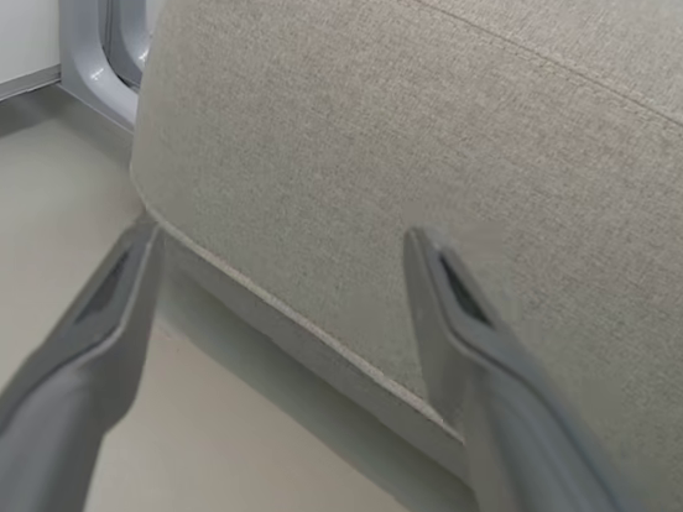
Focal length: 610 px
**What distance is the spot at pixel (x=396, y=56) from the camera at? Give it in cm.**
30.3

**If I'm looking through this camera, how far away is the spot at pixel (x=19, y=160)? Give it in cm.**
53.8

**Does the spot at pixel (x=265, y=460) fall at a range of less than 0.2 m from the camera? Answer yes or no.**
no

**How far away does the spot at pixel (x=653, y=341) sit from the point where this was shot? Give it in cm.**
28.9

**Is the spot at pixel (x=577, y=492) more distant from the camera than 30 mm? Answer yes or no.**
yes

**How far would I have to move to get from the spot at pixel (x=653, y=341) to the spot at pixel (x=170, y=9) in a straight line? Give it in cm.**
31.9

